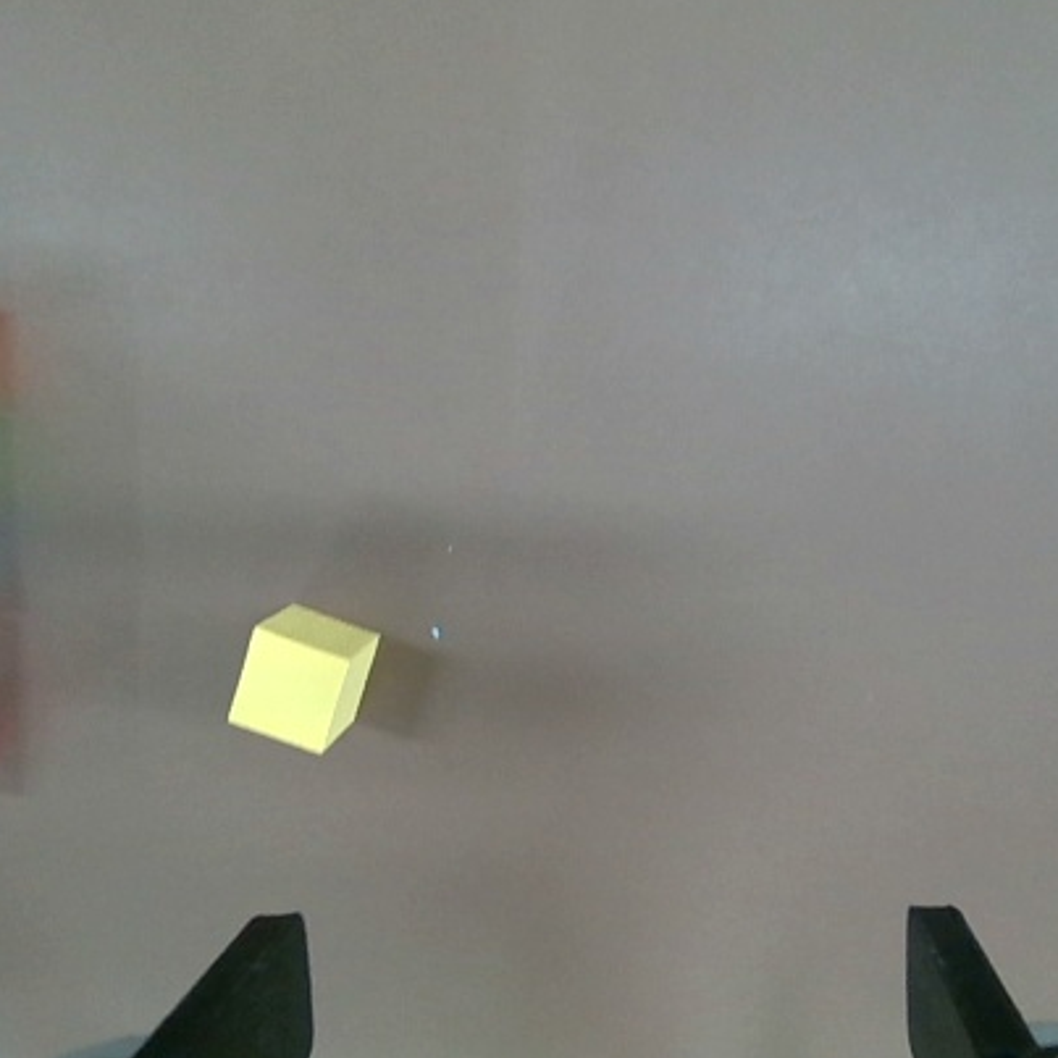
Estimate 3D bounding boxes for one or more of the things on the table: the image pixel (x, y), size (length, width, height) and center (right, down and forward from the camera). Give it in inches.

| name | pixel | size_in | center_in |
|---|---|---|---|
| yellow cube | [303, 678] | [2.8, 2.7, 2.4] | [-5.1, 3.5, 25.6] |

